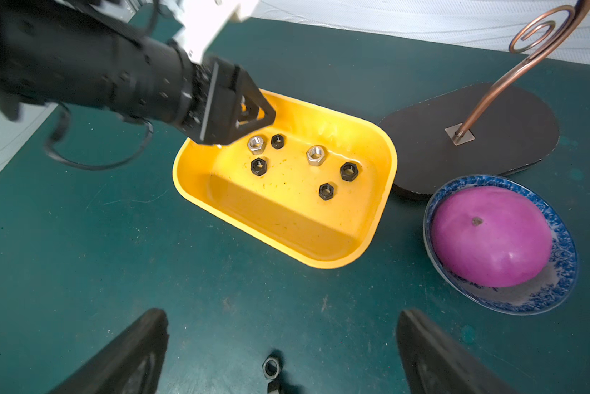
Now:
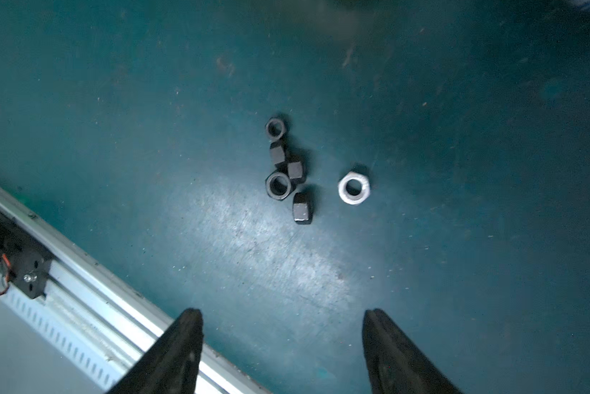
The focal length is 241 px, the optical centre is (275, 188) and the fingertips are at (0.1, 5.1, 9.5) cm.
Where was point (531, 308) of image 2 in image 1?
out of view
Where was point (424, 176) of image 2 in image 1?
out of view
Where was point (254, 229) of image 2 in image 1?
out of view
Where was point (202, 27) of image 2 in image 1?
[214, 274]
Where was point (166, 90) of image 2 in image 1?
[176, 325]
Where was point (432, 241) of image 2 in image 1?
out of view
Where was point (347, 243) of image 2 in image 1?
out of view
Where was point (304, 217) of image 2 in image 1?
out of view
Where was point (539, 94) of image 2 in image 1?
[462, 338]
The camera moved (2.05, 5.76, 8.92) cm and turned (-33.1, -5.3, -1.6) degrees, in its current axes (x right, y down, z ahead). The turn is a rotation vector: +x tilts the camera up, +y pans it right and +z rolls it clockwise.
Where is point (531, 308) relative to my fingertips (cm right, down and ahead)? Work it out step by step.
Match in image 1: out of view, so can't triangulate
Depth ≈ 18.1 cm
Right of the camera ≈ 19.3 cm
Down from the camera ≈ 8.5 cm
Offset = (right, down, depth) - fingertips = (19.3, 8.5, 18.1) - (0.1, 5.1, 9.5) = (19.2, 3.4, 8.6) cm
Between the fingers? no
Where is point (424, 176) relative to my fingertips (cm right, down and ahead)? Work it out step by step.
Match in image 1: out of view, so can't triangulate
Depth ≈ 19.2 cm
Right of the camera ≈ 11.9 cm
Down from the camera ≈ -0.8 cm
Offset = (right, down, depth) - fingertips = (11.9, -0.8, 19.2) - (0.1, 5.1, 9.5) = (11.8, -5.9, 9.7) cm
Between the fingers? no
